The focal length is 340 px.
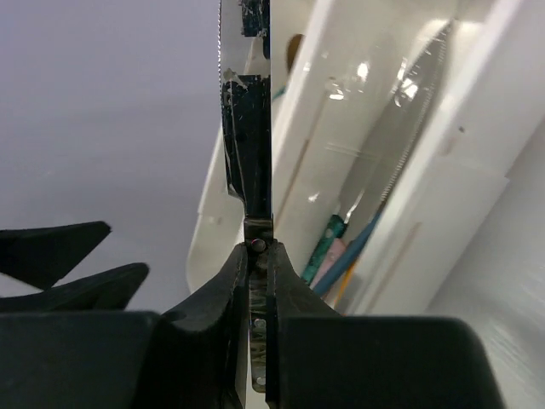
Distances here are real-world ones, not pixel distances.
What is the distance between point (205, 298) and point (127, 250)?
1.193 ft

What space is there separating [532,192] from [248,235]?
0.113m

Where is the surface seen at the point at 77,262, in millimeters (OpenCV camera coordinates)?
(-176, 49, 298)

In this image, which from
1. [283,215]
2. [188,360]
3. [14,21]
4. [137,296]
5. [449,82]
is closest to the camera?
[188,360]

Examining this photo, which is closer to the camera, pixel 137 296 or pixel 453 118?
pixel 453 118

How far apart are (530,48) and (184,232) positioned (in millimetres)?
387

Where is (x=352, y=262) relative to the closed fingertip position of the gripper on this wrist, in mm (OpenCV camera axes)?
(52, 14, 52)

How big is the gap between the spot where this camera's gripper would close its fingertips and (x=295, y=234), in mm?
75

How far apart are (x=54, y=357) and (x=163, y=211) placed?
15.26 inches

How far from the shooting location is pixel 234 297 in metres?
0.087

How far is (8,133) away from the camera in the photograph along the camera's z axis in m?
0.306

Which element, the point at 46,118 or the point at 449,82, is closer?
the point at 449,82

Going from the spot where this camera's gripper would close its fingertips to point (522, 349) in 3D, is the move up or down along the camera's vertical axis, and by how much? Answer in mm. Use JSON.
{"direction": "down", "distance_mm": 35}

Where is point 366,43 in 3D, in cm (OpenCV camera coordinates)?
(4.8, -8.4, 17.3)

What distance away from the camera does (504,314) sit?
0.439ft

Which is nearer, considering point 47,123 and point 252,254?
point 252,254

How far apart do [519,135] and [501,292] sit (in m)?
0.063

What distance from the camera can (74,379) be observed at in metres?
0.030

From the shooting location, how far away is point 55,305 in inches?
8.03

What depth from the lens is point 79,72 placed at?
0.999 ft

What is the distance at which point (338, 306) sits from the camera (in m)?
0.137

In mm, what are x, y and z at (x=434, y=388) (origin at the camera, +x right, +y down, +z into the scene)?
(14, 16, 29)

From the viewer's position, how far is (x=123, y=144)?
1.145 ft

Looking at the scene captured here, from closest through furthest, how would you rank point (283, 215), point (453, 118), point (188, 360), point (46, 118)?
1. point (188, 360)
2. point (453, 118)
3. point (283, 215)
4. point (46, 118)

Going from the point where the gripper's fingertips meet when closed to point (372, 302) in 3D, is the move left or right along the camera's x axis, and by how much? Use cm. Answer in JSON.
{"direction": "right", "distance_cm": 4.5}

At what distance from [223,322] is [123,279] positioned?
20.5 cm

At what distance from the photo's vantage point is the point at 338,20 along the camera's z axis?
0.532 feet
